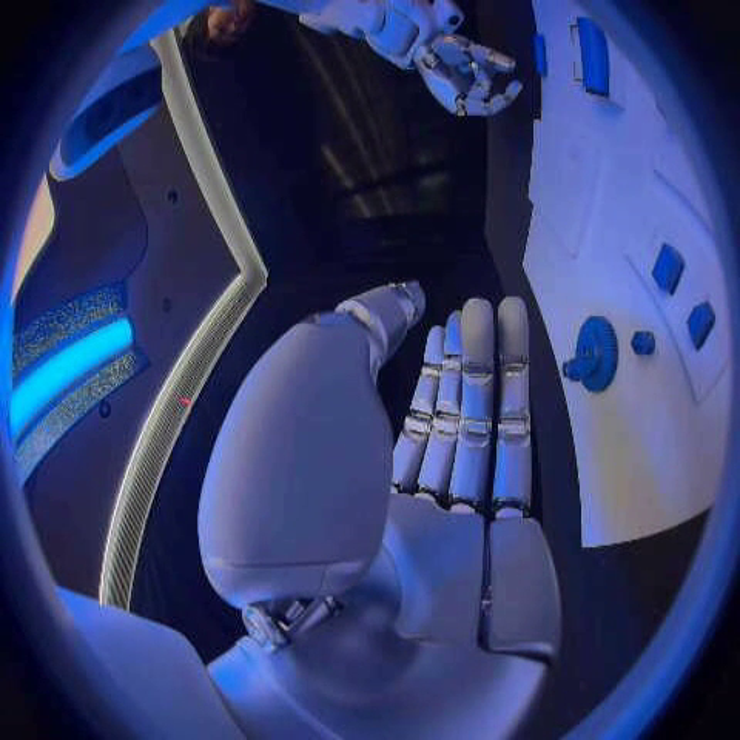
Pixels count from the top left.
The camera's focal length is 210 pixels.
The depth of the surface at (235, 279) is 115 cm.
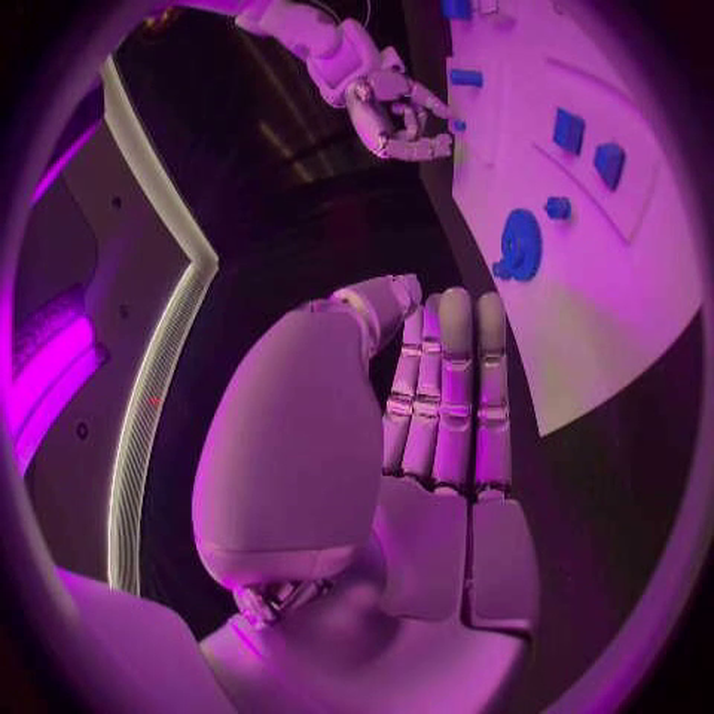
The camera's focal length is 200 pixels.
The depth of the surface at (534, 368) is 17 cm.
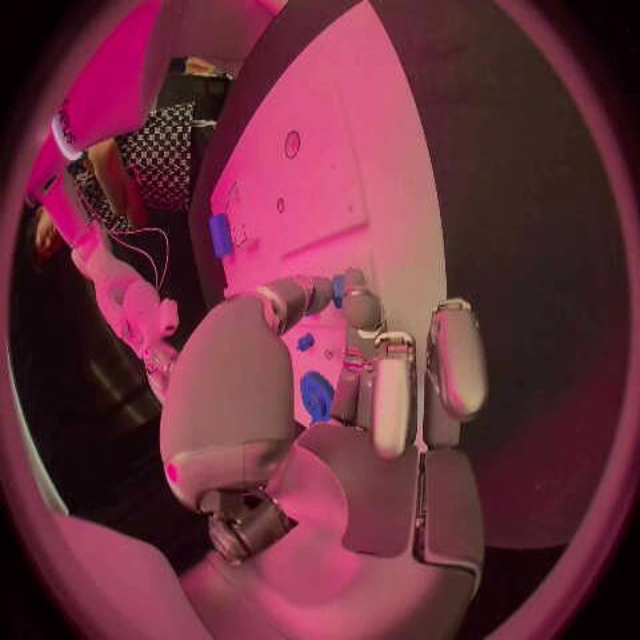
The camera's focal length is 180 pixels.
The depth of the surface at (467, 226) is 9 cm.
